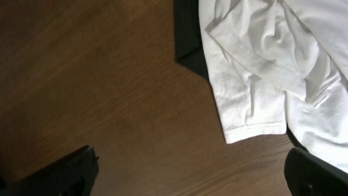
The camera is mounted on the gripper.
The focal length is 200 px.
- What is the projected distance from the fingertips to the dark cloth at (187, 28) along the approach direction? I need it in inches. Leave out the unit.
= 8.1
